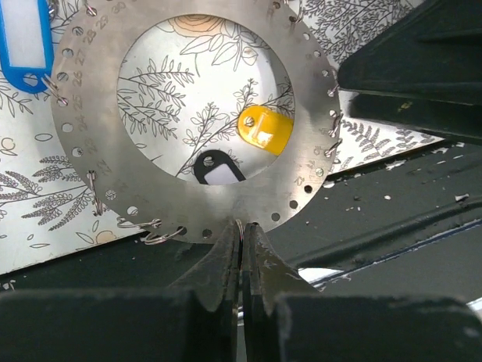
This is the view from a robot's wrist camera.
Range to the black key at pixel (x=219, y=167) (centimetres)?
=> 19.0 centimetres
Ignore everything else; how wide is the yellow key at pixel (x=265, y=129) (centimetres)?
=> 3.1 centimetres
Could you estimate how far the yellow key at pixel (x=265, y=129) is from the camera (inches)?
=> 7.5 inches
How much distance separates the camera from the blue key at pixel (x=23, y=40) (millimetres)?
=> 154 millimetres
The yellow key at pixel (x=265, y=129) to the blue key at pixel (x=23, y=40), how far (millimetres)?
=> 124 millimetres
